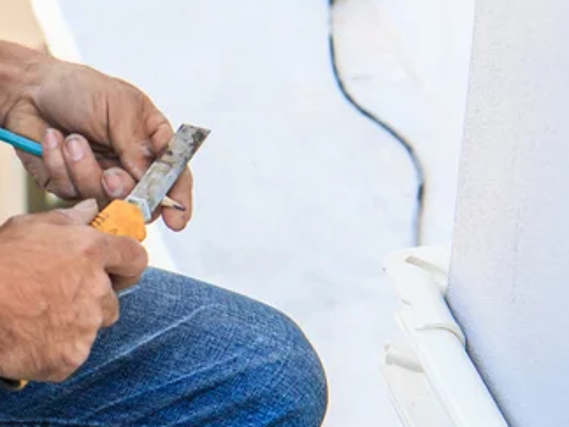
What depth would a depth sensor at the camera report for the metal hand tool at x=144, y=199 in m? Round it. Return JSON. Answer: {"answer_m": 1.4}
